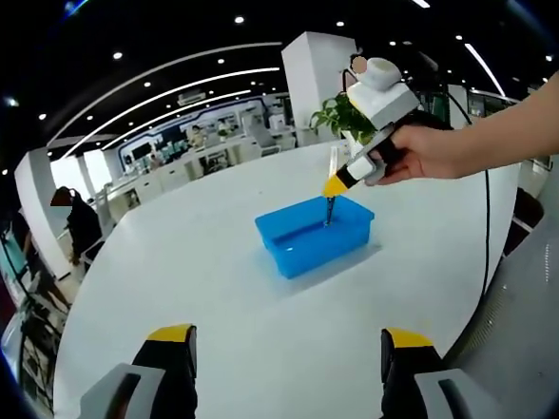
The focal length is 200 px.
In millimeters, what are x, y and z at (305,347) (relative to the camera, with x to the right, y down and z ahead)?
(27, 151, 181)

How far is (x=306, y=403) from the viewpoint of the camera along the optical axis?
12.1 centimetres

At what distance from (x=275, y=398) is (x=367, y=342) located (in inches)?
4.56

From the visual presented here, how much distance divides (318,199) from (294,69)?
3.42 meters

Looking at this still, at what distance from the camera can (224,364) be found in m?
0.17

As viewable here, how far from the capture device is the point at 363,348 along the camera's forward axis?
0.16 metres

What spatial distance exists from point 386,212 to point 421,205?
0.337ft

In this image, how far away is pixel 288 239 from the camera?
0.36 meters

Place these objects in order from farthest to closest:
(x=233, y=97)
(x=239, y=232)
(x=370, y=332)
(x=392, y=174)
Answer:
(x=233, y=97)
(x=239, y=232)
(x=392, y=174)
(x=370, y=332)

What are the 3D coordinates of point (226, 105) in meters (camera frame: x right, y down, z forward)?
(-1.428, -2.807, 4.762)

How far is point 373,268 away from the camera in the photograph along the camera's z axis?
263 millimetres

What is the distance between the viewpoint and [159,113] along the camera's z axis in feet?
13.87

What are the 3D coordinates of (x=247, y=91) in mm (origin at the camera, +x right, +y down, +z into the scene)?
(-887, -3210, 4723)

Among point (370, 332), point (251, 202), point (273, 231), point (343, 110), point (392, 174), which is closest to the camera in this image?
point (370, 332)

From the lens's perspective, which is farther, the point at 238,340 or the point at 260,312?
the point at 260,312

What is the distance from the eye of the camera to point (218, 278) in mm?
313

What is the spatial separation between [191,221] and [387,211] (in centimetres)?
51.6

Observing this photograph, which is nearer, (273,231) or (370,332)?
(370,332)

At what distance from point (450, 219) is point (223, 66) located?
4.74m

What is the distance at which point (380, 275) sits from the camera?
24.8 cm

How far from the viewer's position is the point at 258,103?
16.183ft

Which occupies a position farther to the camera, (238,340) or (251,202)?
(251,202)

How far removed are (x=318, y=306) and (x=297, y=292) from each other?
1.52 inches
